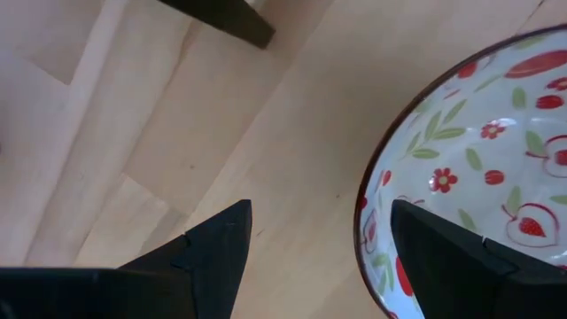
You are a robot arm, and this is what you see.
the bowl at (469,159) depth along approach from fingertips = 32 mm.
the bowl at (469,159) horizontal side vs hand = Right.
